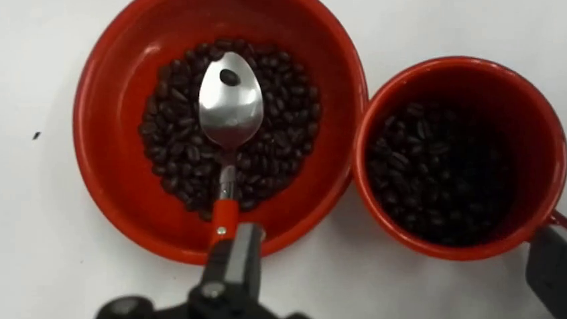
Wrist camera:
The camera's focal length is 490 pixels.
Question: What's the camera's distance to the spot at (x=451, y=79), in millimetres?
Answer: 231

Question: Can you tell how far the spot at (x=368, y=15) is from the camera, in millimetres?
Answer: 316

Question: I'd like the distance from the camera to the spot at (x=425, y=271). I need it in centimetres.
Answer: 28.1

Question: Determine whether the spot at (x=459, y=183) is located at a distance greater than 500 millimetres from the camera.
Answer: no

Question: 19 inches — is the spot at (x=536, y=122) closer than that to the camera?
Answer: yes

